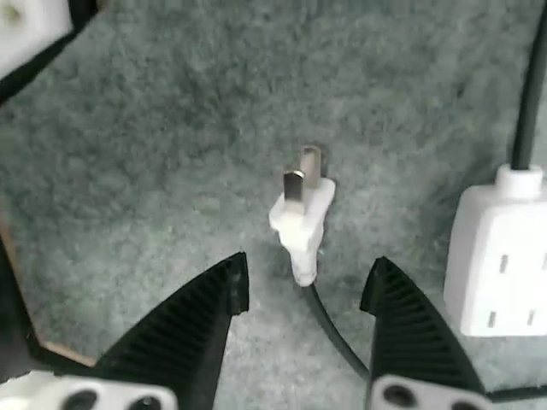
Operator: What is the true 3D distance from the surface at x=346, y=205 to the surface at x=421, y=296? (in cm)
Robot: ~3.8 centimeters
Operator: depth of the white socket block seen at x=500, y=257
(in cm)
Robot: ~11.4 centimeters
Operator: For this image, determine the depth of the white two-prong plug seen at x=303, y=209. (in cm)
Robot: ~11.4 centimeters
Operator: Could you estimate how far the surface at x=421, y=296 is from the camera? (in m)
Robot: ~0.105 meters
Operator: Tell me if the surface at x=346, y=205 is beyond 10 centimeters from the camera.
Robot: yes
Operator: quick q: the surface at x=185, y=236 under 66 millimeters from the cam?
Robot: no
